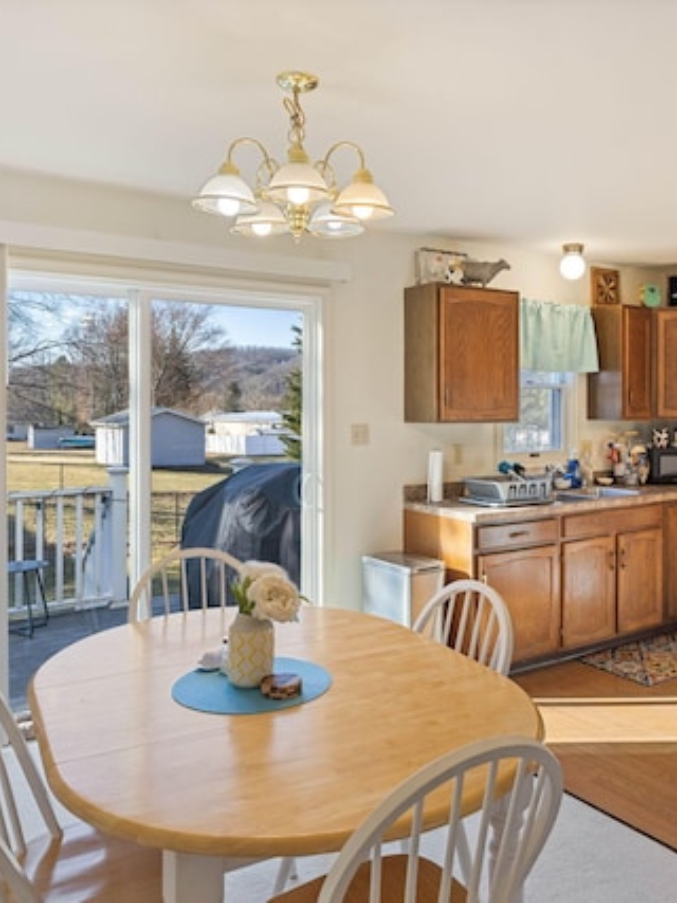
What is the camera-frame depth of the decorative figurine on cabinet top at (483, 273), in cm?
425.8
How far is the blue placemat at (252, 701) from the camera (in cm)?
176.5
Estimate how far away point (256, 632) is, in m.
1.780
